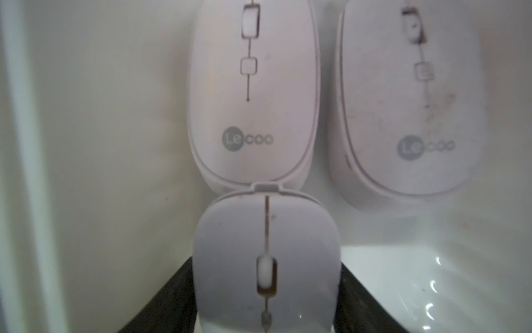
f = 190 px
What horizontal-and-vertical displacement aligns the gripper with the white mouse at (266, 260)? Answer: The end effector points straight at the white mouse at (266, 260) after shifting 0.1 cm to the right and 2.9 cm up.
